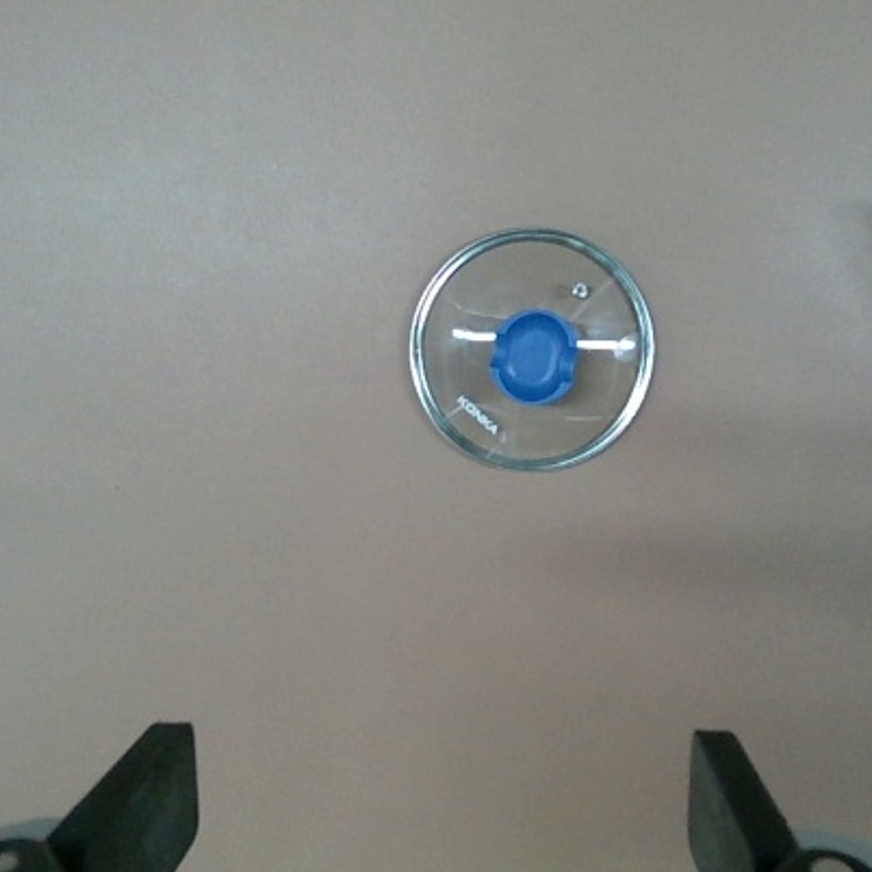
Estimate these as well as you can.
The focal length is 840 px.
Operator: Work out how far left or right the blue knob is from the claw.
1) 0.035 m left
2) 0.035 m right
Robot: 2
Operator: What is the up/down distance the TCP must travel in the tool frame to align with the blue knob?
1) 0.104 m up
2) 0.104 m down
Robot: 1
Operator: How far forward is the blue knob, measured from the fingertips along where the gripper points?
1) 0.393 m
2) 0.217 m
Robot: 1
